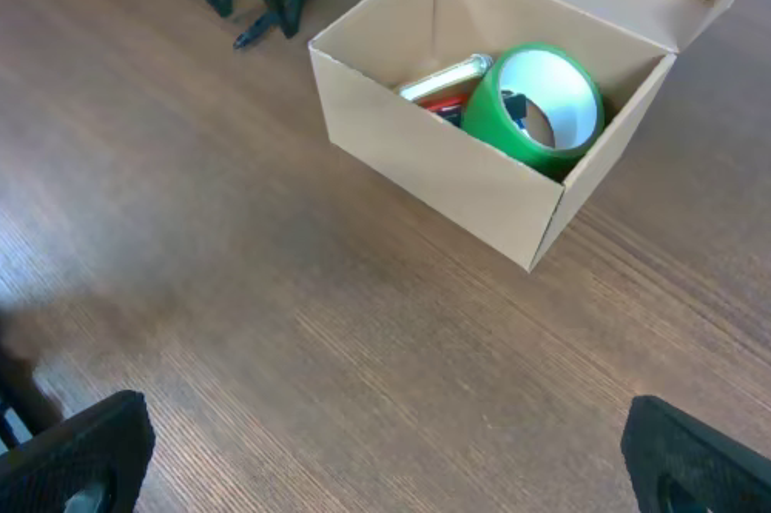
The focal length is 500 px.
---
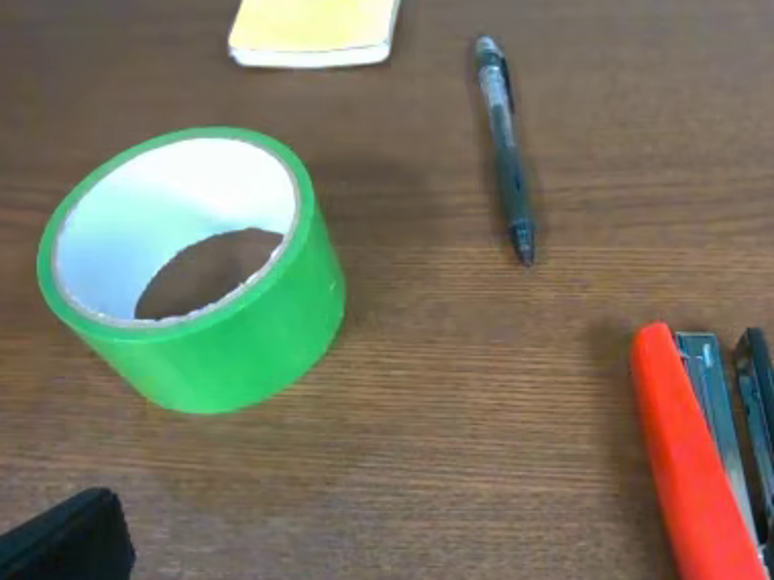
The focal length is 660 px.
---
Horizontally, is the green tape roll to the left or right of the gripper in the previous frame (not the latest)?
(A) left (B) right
B
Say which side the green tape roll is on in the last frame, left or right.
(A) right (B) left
B
